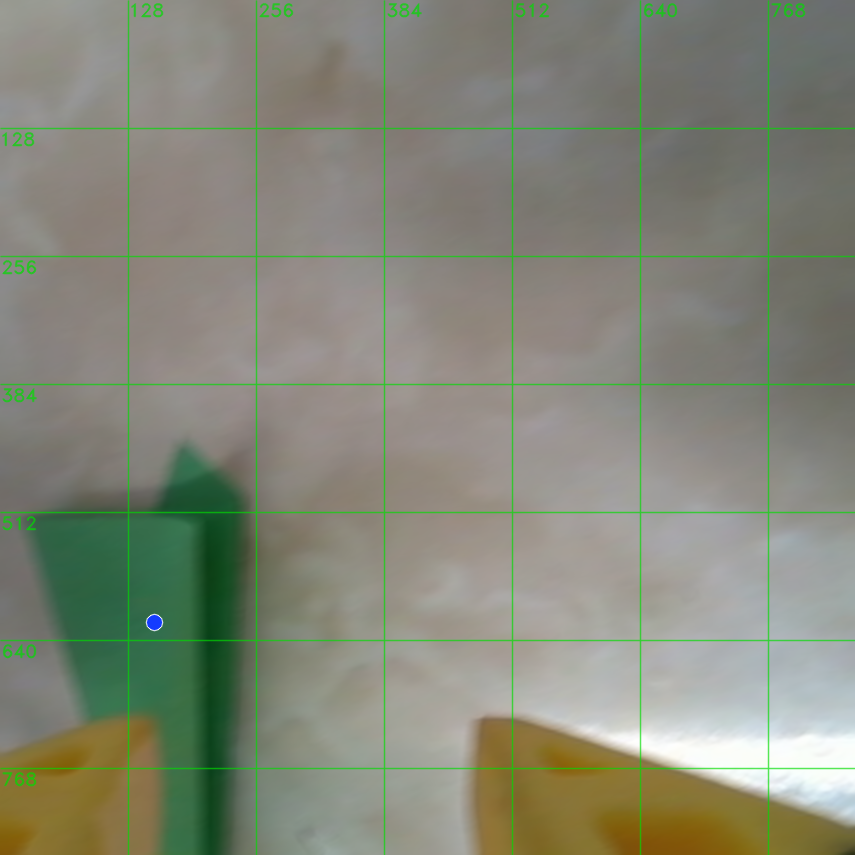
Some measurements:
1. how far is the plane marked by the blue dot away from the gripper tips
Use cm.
About 11.1 cm from the plane marked by the blue dot.
